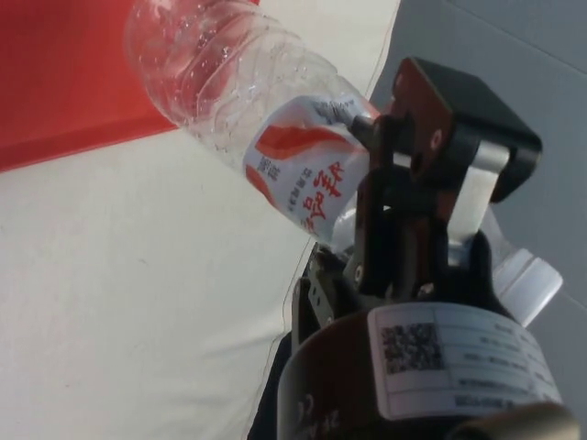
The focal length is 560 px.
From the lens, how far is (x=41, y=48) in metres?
0.331

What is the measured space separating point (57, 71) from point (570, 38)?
0.839 meters

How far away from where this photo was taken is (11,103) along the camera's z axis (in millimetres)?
339

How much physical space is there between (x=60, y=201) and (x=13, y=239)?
0.139ft

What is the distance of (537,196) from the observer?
1.063m

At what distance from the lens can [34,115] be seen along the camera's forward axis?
0.354m

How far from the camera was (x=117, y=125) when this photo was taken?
1.324 ft

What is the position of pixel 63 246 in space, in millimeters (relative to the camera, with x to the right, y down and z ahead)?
(-183, 13, 443)

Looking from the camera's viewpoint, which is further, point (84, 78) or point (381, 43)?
point (381, 43)

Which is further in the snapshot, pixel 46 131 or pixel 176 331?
pixel 176 331

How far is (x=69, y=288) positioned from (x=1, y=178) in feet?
0.449

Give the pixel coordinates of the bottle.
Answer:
[221,83]

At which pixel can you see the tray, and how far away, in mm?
(65,72), 351 mm

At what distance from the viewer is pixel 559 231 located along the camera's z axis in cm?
103.9

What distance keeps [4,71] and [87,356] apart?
0.319 m

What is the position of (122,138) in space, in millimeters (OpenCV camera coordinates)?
(-127, -67, 413)

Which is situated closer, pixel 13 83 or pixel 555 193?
pixel 13 83

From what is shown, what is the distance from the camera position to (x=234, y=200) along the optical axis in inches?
22.28

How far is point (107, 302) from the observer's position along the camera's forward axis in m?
0.525
